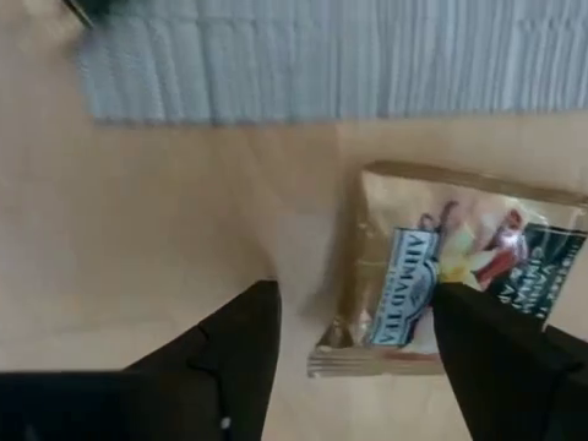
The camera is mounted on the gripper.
**How far into the scene is the pale sachet near (463, 277), counting from the camera? Roughly is fine. Spell it out.**
Nine centimetres.

**What's the distance to point (350, 255) from the camera position? Roughly is fine. Spell it out.**
Nine centimetres.

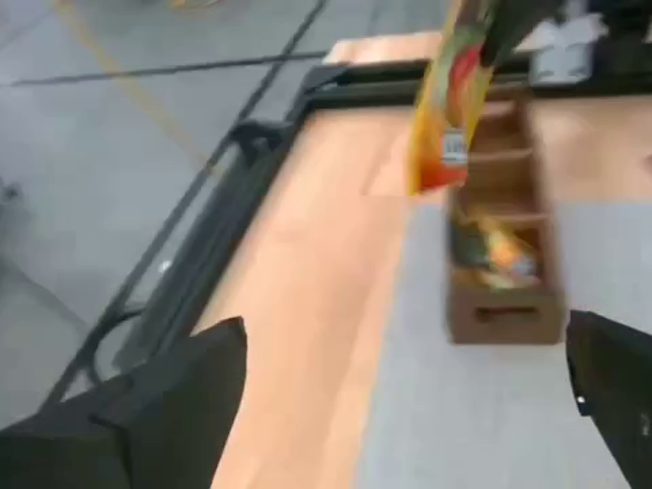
**How far into the scene is the sachet near (447, 116), counting from the camera? Roughly is fine. Spell it out.**
Sixteen centimetres.

**What's the distance to the tray near (504, 319) from the camera position? Roughly is fine. Spell it out.**
Twenty-nine centimetres.

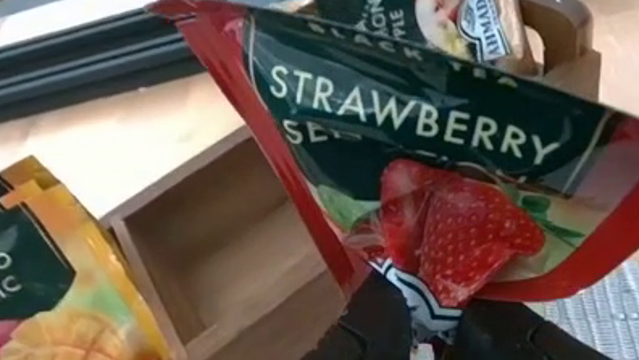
**How far into the scene is the red strawberry tea sachet near (468, 186), counting from the camera? Roughly is fine. Spell it out.**
Eight centimetres.

**What's the distance to the wooden tray near (210, 257) from the camera position? Roughly is fine. Spell it out.**
Twenty-two centimetres.

